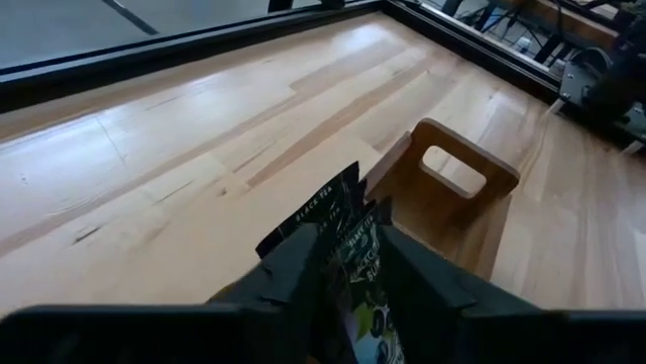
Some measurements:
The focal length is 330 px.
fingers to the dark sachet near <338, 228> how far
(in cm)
1.3
